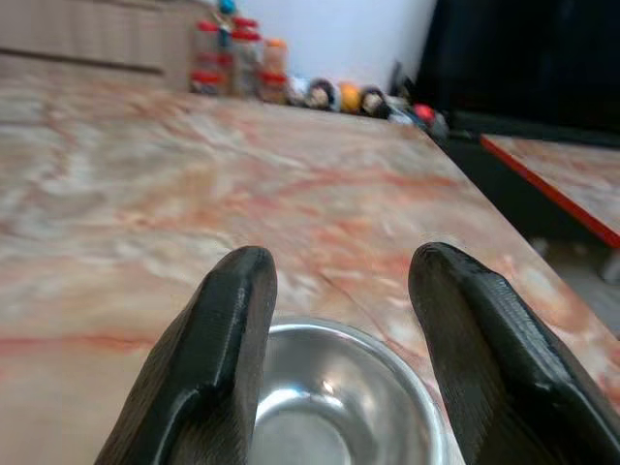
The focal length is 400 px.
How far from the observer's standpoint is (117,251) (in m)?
0.349

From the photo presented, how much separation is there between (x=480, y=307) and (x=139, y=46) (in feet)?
4.095

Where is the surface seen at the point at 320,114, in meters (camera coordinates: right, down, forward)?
(0.018, -0.271, 0.913)

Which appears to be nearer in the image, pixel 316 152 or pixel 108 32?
pixel 316 152

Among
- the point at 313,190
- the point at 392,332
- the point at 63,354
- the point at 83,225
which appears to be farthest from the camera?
the point at 313,190

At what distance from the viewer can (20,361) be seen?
0.797ft

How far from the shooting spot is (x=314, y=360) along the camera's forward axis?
239 mm

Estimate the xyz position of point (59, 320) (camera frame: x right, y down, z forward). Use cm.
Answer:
(-17.8, 6.3, 27.5)

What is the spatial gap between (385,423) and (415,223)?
0.299 meters

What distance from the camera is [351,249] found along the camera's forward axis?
40.2 centimetres

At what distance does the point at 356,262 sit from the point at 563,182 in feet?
1.758

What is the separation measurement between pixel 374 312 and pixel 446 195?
0.306 meters

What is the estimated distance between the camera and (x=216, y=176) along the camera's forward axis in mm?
508

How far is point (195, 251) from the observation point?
0.362 metres

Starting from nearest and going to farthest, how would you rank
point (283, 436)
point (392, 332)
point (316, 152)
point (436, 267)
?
point (436, 267)
point (283, 436)
point (392, 332)
point (316, 152)

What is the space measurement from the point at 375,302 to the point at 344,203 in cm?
18.6

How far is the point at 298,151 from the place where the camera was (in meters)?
0.640

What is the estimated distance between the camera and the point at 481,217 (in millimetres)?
516

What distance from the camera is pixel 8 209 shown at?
15.23 inches

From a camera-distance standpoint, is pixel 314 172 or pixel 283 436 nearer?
pixel 283 436

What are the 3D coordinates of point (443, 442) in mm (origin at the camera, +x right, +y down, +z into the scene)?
(62, 100, 184)

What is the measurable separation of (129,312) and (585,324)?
38.2 centimetres

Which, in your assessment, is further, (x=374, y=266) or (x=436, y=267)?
(x=374, y=266)
